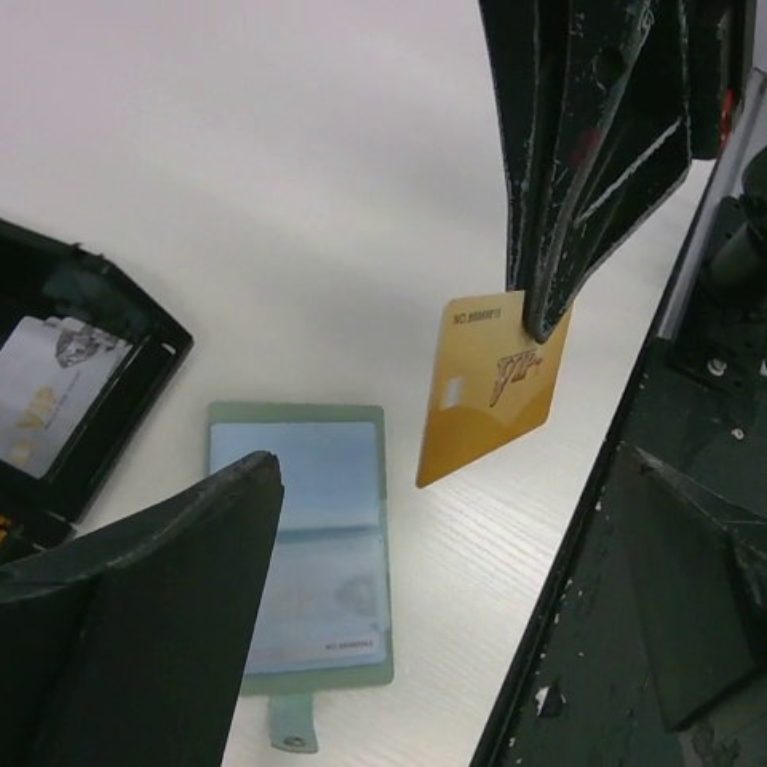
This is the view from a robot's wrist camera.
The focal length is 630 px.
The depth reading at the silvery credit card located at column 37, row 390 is 35.0 cm.
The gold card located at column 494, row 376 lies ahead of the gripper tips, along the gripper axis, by 4.2 cm.
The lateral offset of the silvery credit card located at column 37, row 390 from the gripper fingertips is 23.1 cm to the left.
